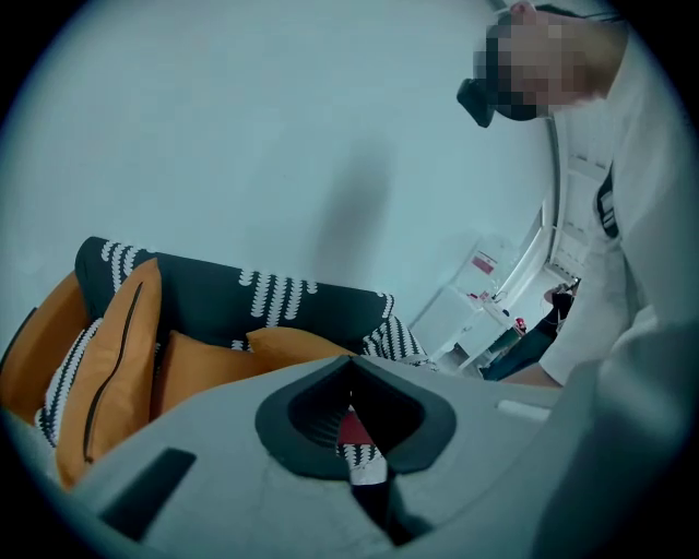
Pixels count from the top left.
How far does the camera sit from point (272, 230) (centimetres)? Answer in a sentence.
Point (272, 230) sits 54.3 centimetres from the camera.
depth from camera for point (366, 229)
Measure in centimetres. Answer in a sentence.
Along the camera's viewing axis, point (366, 229) is 67.8 centimetres out.
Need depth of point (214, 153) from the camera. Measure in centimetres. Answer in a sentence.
Point (214, 153) is at a depth of 33.7 centimetres.
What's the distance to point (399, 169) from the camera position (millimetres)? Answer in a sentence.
In camera coordinates, point (399, 169) has a depth of 576 millimetres.
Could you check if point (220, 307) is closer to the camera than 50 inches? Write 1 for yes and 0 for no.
1
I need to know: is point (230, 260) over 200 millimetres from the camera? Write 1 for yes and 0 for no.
1
